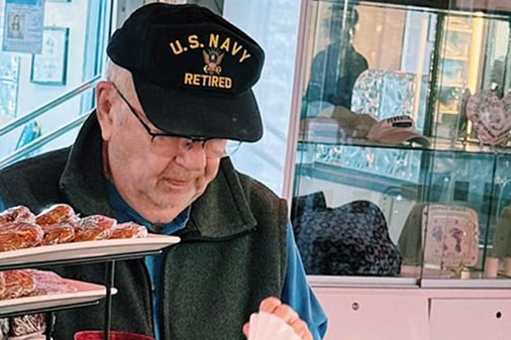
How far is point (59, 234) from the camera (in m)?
1.30
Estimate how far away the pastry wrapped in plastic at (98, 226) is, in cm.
134.7
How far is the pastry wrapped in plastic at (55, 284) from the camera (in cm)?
140.2
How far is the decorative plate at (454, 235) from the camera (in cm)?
436.7
